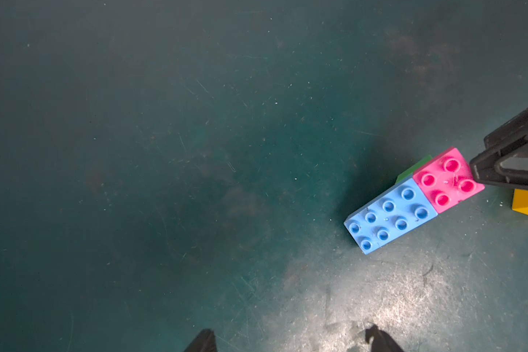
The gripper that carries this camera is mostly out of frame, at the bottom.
### gap between jaw tips and the blue brick seen at <401, 208>, in cm? Roughly is fine. Just the number.
12

### gap between jaw tips and the pink brick seen at <447, 184>, in cm? Roughly is fine. Just the number.
14

